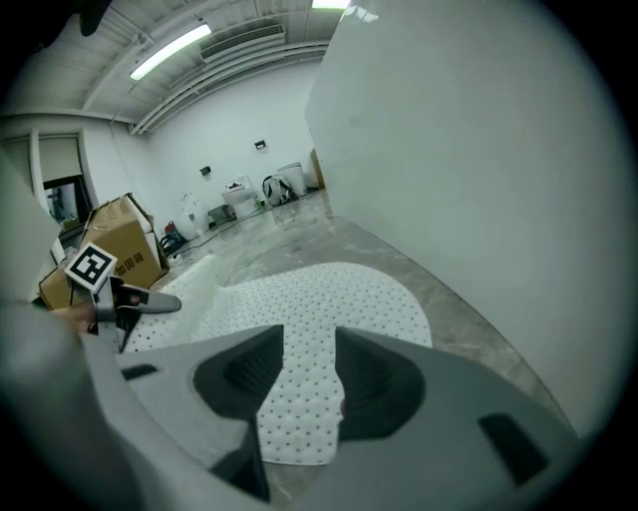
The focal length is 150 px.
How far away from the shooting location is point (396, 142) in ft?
0.710

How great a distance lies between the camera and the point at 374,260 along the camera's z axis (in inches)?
13.63

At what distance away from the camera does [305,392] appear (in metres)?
0.148

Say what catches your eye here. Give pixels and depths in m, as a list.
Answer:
- mat [310, 299]: 0.289 m

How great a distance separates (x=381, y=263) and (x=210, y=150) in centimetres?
331.0

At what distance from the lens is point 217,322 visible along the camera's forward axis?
0.296 m

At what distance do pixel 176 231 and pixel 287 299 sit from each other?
2.926 metres

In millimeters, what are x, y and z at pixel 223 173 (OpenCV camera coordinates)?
(-1588, -1512, 2375)

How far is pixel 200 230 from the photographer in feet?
7.276

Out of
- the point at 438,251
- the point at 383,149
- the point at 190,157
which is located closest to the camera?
the point at 438,251

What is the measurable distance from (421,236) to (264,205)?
273.3 centimetres

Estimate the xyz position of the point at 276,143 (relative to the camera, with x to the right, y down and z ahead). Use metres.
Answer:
(-0.585, -1.980, 2.290)

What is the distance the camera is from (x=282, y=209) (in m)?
1.526

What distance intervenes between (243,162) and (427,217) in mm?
3014

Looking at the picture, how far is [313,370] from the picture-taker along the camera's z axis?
171 millimetres

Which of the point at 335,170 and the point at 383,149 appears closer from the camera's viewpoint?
the point at 383,149

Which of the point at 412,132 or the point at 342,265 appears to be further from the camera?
the point at 342,265

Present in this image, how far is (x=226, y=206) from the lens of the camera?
2.521m
